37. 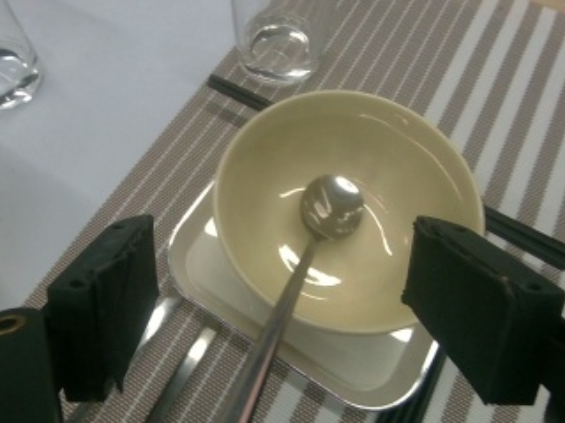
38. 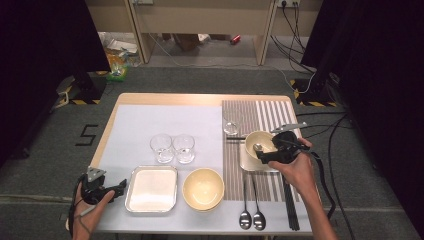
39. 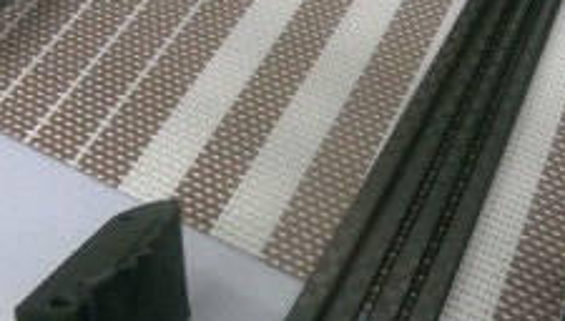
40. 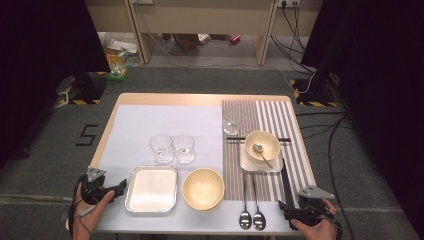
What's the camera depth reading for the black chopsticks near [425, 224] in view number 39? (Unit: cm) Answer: Its depth is about 10.4 centimetres.
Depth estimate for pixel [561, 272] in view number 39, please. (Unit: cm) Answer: The camera is 10.1 centimetres from pixel [561, 272] in view number 39.
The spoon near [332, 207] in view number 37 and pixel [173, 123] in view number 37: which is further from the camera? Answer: Pixel [173, 123] in view number 37 is farther.
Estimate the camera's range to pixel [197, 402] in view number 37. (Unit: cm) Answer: Roughly 19.9 centimetres from the viewpoint.
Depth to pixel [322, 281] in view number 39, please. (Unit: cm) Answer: Somewhere near 9.9 centimetres.
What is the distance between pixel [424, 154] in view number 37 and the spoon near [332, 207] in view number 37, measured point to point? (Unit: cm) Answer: Close to 5.4 centimetres.
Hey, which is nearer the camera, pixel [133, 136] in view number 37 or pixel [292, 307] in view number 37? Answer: Looks like pixel [292, 307] in view number 37.
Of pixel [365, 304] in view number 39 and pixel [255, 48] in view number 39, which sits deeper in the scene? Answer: Pixel [255, 48] in view number 39 is deeper.
